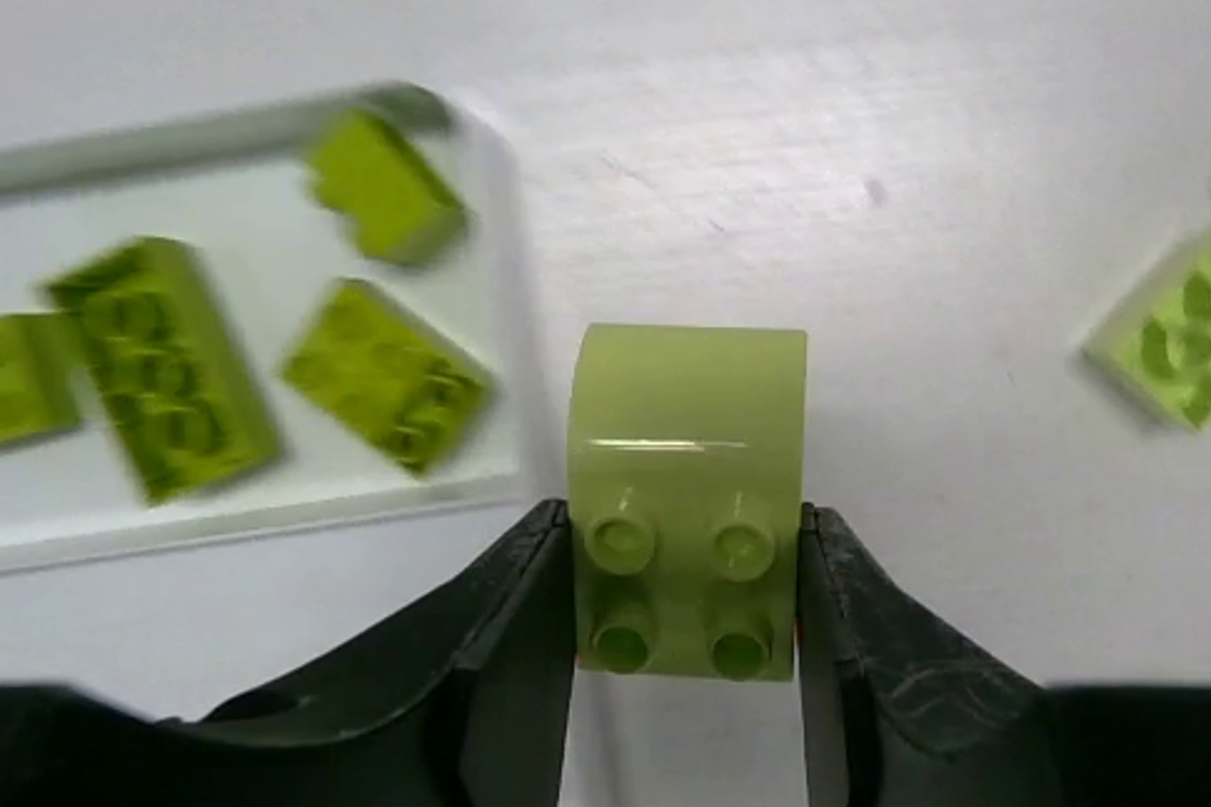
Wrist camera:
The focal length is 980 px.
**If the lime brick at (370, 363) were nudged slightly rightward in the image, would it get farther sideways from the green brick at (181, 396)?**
yes

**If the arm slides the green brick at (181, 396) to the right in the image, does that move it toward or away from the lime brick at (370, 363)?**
toward

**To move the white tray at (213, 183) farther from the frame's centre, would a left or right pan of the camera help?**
right

